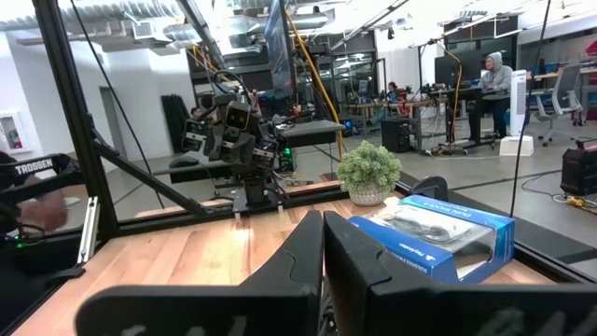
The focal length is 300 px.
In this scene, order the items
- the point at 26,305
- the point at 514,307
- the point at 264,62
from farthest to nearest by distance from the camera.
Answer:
the point at 264,62, the point at 26,305, the point at 514,307

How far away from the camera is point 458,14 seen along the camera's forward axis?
4.82 metres

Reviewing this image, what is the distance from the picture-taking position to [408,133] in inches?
173.08

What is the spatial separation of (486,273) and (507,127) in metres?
4.54

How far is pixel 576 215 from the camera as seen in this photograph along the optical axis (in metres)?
2.13

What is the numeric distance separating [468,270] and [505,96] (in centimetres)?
432.5

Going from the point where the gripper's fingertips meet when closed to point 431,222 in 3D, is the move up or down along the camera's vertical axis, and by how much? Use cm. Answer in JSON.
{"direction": "down", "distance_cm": 6.3}

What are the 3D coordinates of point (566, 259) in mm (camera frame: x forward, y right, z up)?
(1664, 1503, -505)

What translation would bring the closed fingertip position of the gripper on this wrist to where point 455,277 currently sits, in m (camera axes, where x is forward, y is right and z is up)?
(0.263, 0.187, -0.116)

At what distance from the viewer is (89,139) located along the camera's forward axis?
686mm

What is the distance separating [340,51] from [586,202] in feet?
12.94

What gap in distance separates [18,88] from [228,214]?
4836mm

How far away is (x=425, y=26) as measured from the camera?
501.6 cm

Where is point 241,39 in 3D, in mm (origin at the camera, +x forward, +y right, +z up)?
(4834, -903, 2086)

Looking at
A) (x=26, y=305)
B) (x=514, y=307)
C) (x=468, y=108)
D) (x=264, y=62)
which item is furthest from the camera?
(x=264, y=62)

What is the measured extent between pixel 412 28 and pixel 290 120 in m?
4.46

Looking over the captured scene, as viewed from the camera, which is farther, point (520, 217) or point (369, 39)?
point (369, 39)

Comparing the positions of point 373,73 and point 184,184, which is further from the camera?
point 373,73

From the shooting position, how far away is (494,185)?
2.82 metres

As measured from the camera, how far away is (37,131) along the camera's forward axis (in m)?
4.05

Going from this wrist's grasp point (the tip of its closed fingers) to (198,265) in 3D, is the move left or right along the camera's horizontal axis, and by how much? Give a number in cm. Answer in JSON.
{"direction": "left", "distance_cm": 19.1}

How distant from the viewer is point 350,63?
518.1 centimetres

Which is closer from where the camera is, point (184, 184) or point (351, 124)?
point (184, 184)

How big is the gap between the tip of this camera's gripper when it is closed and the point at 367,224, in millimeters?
374

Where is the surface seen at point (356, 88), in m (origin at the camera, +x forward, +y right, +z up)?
(5.271, 1.044, 1.419)

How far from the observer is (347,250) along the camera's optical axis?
0.252ft

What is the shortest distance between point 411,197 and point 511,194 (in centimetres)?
261.7
